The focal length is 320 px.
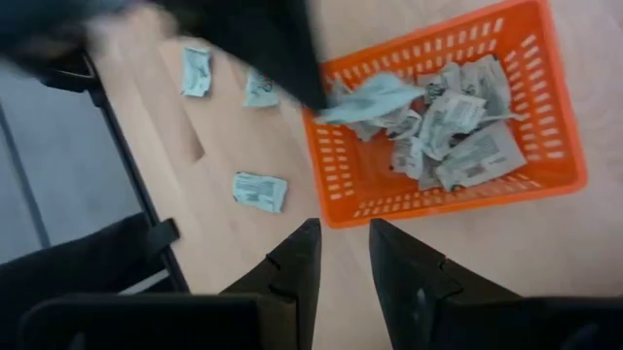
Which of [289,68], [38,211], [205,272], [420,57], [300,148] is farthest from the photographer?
[38,211]

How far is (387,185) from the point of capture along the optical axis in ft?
0.84

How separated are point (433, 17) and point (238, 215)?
0.809 feet

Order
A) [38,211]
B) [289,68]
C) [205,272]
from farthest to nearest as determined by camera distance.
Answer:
[38,211], [205,272], [289,68]

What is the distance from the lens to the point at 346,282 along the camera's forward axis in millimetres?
283

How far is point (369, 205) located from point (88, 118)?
176.2 cm

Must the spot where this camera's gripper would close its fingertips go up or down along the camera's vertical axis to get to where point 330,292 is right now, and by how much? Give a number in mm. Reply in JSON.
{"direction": "down", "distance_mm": 87}

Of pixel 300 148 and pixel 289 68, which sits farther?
pixel 300 148

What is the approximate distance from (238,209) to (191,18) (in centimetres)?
21.8

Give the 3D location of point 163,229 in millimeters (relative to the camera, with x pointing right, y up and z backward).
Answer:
(-165, -58, -344)

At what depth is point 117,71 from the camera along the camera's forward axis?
1.202ft

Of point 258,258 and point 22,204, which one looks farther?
point 22,204

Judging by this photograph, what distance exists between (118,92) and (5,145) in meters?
2.09

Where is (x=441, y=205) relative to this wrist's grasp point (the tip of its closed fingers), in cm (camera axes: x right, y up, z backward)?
(6.9, 0.1, -8.7)

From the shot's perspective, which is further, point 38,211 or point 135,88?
point 38,211

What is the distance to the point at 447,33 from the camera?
0.637 ft

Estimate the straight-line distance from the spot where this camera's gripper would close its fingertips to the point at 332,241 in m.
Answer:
0.18

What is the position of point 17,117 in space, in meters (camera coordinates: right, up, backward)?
(-1.655, 0.335, -1.745)

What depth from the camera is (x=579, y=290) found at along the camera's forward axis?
219 mm

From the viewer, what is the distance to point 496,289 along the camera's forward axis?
0.06 m

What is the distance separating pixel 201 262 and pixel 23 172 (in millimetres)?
2050

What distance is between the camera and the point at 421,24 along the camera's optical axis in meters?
0.25

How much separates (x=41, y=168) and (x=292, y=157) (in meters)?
2.01

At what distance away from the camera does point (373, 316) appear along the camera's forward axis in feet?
0.91

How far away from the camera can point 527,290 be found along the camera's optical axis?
0.23m

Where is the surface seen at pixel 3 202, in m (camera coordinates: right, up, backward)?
(-1.795, -0.149, -1.811)

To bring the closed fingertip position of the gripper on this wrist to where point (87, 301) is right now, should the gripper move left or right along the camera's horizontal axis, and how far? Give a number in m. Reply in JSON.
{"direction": "left", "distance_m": 0.036}
